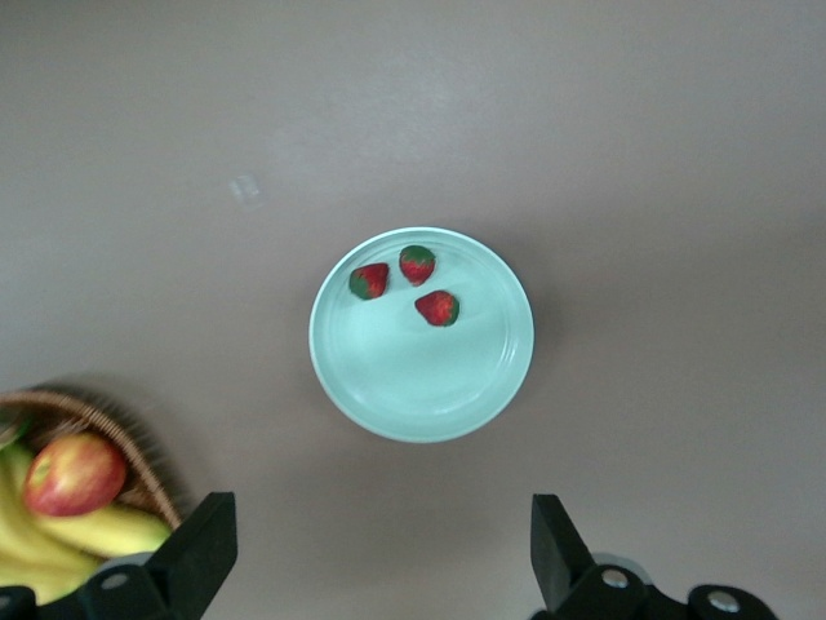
Prompt: If the length of the strawberry located at 436,306 is found by multiplying the length of the round pale mint-green shallow plate located at 417,381 by some factor, would a factor bigger than 1 be wrong?
Response: yes

Prompt: If a sorter got both items wrong, which would it have put in the 'small' bin: the strawberry located at 436,306 or the round pale mint-green shallow plate located at 417,381?
Response: the round pale mint-green shallow plate

